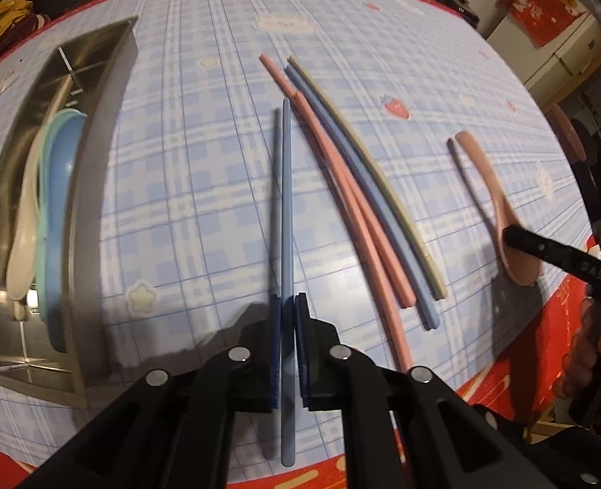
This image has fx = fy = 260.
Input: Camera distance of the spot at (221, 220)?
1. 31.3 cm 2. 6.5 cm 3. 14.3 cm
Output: 3
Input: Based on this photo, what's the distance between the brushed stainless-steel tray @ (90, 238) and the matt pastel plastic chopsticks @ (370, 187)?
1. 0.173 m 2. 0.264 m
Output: 1
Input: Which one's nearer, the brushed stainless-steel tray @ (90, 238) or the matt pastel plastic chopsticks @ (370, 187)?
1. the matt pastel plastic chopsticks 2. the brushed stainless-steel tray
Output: 2
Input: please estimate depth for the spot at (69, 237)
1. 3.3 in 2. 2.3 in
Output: 1
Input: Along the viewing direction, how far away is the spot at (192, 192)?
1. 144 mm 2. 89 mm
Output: 1
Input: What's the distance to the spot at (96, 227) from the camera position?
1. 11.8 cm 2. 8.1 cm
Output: 1
